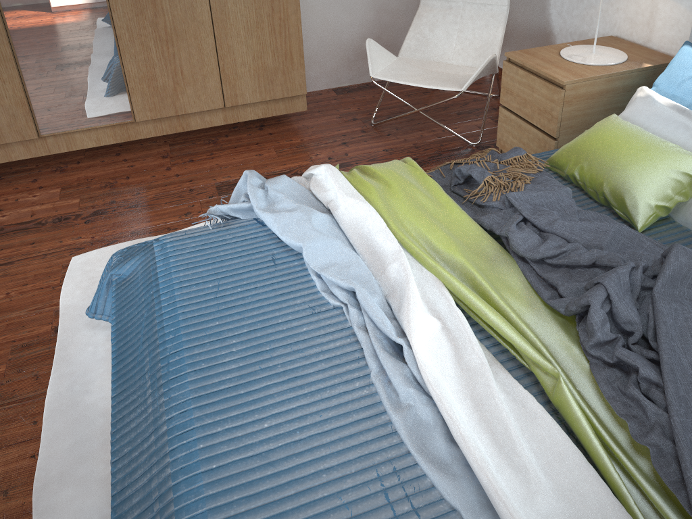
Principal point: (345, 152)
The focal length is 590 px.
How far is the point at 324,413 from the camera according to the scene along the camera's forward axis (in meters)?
1.26

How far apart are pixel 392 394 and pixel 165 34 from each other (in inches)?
81.7

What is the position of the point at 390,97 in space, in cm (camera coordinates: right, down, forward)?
(27, -34, 366)

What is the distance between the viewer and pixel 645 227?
177cm

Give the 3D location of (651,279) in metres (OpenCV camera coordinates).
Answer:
(0.70, 0.29, 1.36)

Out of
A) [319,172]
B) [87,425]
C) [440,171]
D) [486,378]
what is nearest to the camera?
[486,378]

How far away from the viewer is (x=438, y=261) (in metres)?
1.62

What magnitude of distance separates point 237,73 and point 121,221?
92 centimetres

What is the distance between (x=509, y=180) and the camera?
6.30 ft

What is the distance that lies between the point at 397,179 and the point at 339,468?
975 mm

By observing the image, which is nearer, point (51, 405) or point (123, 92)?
point (51, 405)

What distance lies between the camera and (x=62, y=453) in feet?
5.03

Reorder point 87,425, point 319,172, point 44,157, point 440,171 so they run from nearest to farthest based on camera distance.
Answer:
point 87,425
point 319,172
point 440,171
point 44,157

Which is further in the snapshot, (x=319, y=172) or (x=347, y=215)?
(x=319, y=172)

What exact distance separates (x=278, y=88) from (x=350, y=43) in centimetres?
85

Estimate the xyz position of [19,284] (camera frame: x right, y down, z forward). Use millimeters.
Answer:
(-1205, 488, 2174)

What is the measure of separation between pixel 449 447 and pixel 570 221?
712 millimetres

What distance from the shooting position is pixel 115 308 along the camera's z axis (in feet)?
5.64

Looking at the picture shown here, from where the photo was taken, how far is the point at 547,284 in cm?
148

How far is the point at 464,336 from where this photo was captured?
137 centimetres

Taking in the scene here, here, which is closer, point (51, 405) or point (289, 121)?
point (51, 405)

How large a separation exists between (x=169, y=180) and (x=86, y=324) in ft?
3.22

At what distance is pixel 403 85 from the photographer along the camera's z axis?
3.83 m
